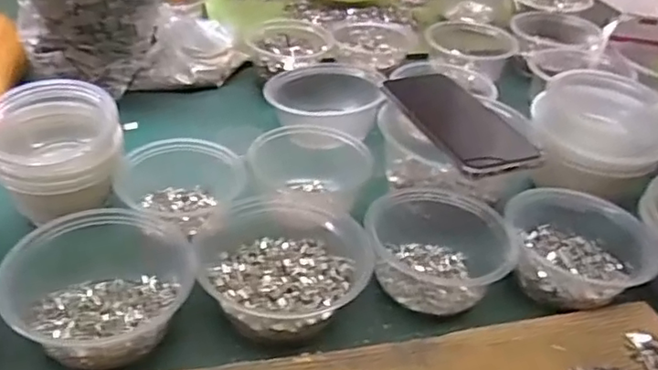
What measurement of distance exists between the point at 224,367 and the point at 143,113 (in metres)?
0.396

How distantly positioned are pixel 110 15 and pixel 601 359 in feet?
1.909

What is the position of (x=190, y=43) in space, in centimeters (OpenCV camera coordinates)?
(-18.4, -18.6, 77.1)

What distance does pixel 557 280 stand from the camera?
49.9 centimetres

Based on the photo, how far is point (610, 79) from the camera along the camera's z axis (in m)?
0.640

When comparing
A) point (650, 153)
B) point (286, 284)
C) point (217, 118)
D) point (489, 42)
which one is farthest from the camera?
point (489, 42)

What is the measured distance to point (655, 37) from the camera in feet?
2.698

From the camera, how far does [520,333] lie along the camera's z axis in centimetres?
47.5

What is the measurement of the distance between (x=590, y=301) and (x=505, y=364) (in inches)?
4.05

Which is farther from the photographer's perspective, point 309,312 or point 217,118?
point 217,118

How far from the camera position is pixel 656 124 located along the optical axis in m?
0.609

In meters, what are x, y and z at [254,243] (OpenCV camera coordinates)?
(-0.065, 0.050, 0.504)

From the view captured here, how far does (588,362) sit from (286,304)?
0.737ft

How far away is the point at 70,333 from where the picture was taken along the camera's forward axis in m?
0.389

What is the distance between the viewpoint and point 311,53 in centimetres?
78.2

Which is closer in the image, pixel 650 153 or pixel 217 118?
pixel 650 153

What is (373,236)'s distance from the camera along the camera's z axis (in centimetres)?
47.4

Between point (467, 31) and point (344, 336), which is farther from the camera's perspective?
point (467, 31)

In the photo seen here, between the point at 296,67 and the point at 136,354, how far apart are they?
0.440 meters

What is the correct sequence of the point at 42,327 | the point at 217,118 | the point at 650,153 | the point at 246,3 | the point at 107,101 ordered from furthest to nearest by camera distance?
the point at 246,3 > the point at 217,118 > the point at 650,153 > the point at 107,101 > the point at 42,327

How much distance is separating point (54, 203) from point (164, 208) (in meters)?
0.099

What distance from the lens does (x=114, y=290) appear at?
457 mm

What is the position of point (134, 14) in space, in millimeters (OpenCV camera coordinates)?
(-228, -200, 678)
